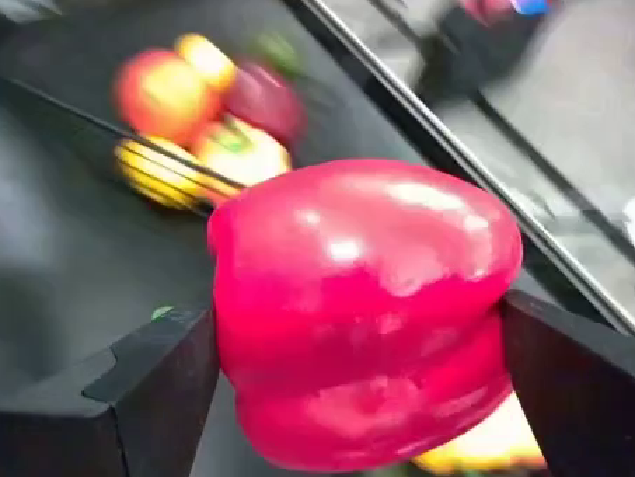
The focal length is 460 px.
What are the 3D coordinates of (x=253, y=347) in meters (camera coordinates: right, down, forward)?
(-0.013, 0.022, 0.096)

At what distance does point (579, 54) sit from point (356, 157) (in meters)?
2.274

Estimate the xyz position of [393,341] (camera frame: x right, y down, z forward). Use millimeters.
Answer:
(16, 21, 95)

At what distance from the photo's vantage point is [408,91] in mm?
538

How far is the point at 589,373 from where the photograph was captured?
0.242 feet

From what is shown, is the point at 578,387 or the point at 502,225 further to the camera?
the point at 502,225

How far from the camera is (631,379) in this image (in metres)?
0.065

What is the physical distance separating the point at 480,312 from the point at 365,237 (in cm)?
3.0

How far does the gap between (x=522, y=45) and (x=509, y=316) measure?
183.1cm

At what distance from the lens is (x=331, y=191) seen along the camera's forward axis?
0.104m

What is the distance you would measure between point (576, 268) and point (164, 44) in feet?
1.701

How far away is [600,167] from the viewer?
1799mm

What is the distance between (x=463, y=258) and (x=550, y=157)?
76.33 inches

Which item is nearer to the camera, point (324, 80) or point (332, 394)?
point (332, 394)

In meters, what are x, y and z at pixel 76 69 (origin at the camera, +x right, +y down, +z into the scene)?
(-0.268, -0.188, 0.512)

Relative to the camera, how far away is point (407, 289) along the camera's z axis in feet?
0.304

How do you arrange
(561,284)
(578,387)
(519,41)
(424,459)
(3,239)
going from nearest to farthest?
(578,387) < (424,459) < (3,239) < (561,284) < (519,41)

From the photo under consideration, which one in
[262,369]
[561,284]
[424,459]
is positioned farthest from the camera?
[561,284]

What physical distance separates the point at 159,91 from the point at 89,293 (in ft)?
0.586

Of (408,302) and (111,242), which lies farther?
(111,242)

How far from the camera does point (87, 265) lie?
1.284 ft

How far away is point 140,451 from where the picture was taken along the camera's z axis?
0.068m

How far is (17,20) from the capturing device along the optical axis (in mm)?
516
